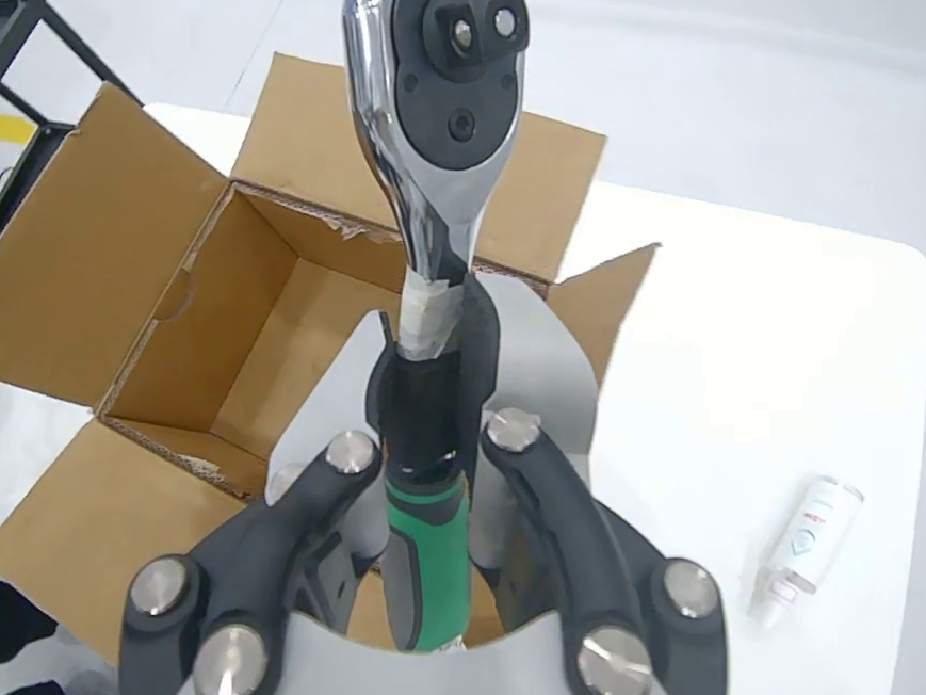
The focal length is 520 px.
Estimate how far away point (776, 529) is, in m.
0.44
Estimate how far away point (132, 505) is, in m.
0.36
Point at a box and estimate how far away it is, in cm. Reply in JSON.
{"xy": [208, 304], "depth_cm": 46.8}
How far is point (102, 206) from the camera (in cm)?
37.5
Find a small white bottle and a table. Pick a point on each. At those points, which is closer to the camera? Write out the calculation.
Small white bottle: pixel (805, 543), depth ≈ 40.5 cm
Table: pixel (793, 348), depth ≈ 48.8 cm
Compare the depths: 40.5 < 48.8
Answer: small white bottle
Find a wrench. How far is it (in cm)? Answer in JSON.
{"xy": [432, 80], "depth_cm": 9.7}
